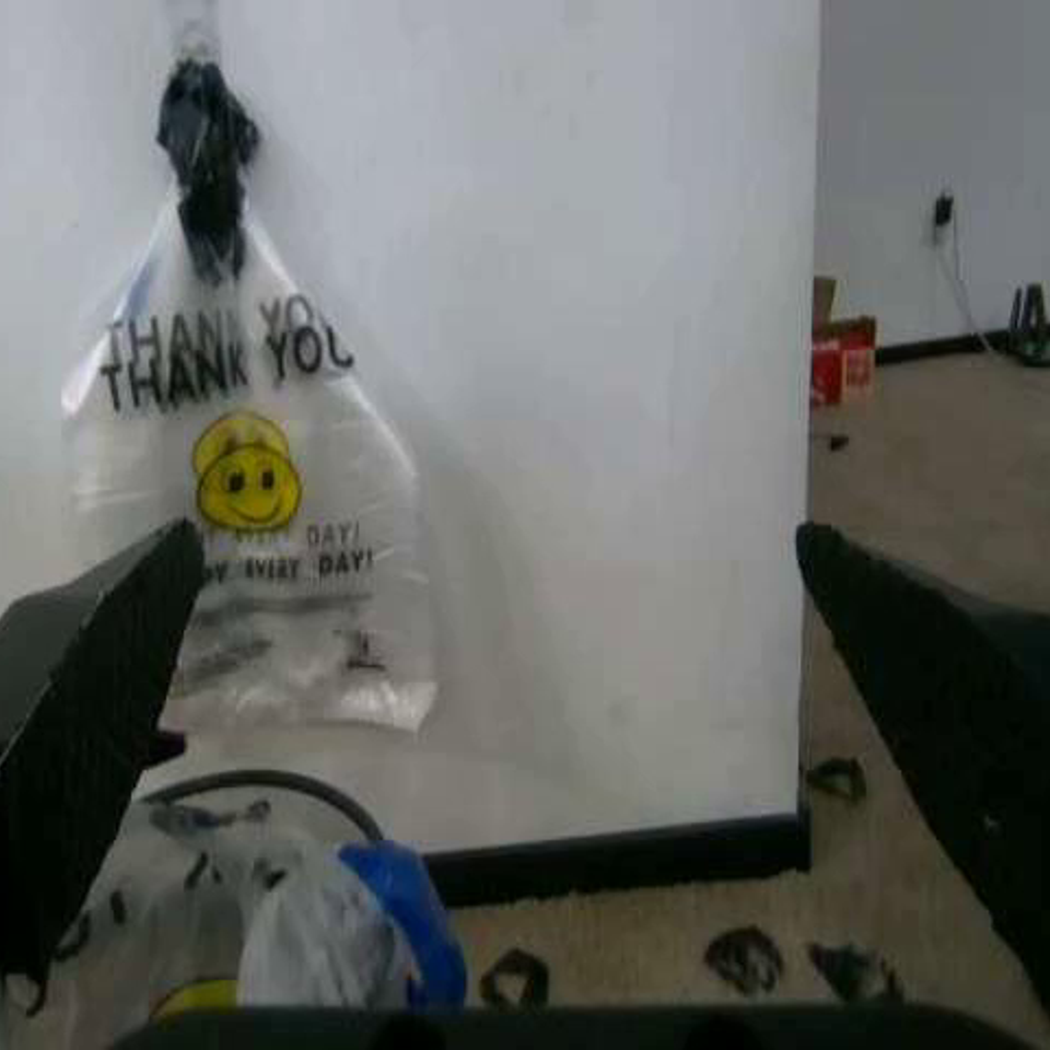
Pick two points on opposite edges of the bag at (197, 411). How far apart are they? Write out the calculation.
True span ~ 25.1 cm
Edge pixels: (70, 469), (345, 344)
Span in pixels = sqrt((345 - 70)**2 + (469 - 344)**2) = 302 px
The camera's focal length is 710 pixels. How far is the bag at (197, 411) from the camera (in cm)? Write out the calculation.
Distance from the camera = focal length * true span / span in pixels = 710 * 25.1 / 302 = 59.0 cm
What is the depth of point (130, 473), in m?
0.612
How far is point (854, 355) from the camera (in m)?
2.260
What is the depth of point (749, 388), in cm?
63.2
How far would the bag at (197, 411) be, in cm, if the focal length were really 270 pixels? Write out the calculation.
Distance from the camera = focal length * true span / span in pixels = 270 * 25.1 / 302 = 22.4 cm
